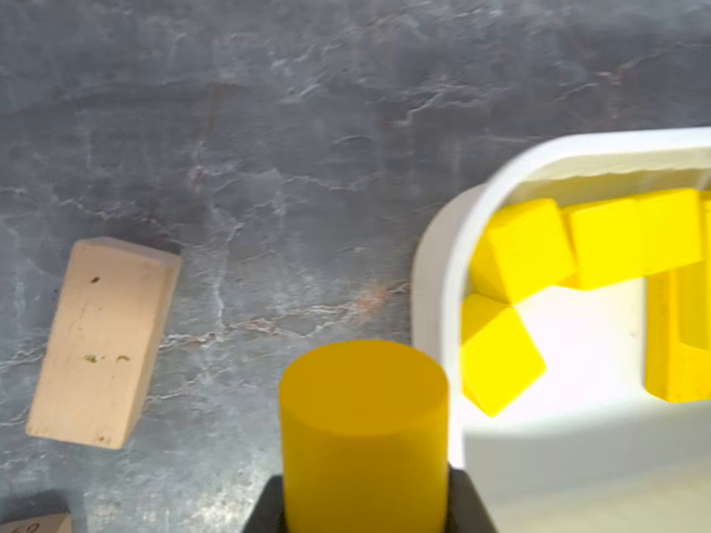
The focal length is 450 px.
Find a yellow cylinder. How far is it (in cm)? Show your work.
Position in the image: (365, 407)
Endpoints: (283, 497), (447, 495)
Size in pixels = sqrt((447 - 283)**2 + (497 - 495)**2) = 164 px
Actual size ~ 2.6 cm
Depth = focal length * actual size / size in pixels = 450 * 2.6 / 164 = 7.1 cm
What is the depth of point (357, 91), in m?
0.187
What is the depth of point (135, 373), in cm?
14.7
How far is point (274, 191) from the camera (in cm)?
18.2
